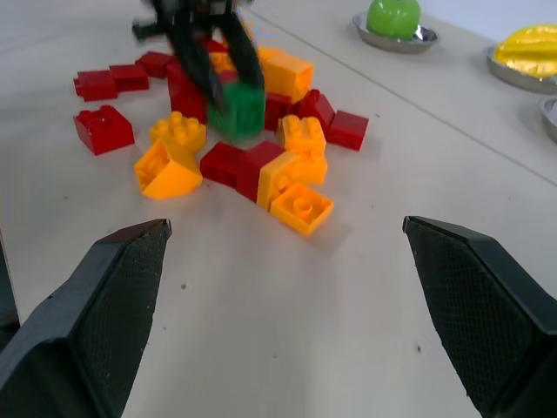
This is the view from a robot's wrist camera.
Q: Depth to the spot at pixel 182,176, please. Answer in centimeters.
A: Approx. 23.0 cm
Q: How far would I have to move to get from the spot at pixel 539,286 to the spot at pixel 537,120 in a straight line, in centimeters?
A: Approx. 42.3 cm
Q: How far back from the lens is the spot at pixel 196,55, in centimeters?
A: Approx. 24.0 cm
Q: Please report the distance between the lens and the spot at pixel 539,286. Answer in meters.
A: Approx. 0.064 m
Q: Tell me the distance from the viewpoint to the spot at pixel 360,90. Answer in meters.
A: Approx. 0.395 m
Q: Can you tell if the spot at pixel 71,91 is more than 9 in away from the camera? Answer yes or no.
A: Yes
